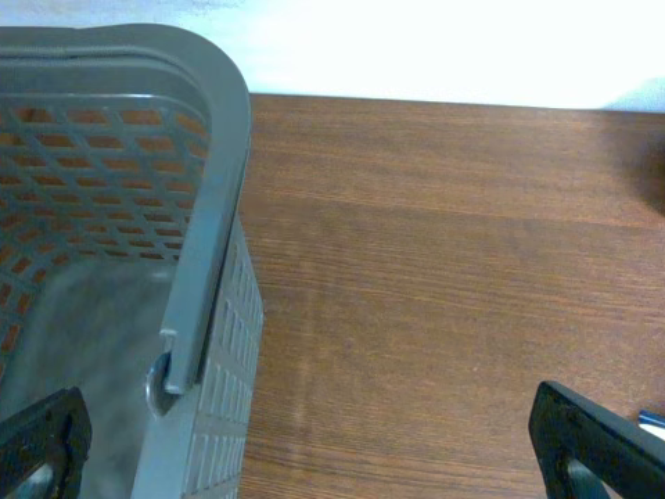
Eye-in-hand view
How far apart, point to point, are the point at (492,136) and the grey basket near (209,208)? 0.423 metres
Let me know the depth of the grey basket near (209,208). 0.197 metres
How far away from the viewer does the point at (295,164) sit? 0.533 metres
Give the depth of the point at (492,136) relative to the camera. 0.528 metres
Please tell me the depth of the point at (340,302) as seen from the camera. 0.458 metres
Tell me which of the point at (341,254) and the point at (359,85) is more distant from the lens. the point at (359,85)
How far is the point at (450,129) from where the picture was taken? 0.536 metres
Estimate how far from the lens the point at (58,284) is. 0.490 metres
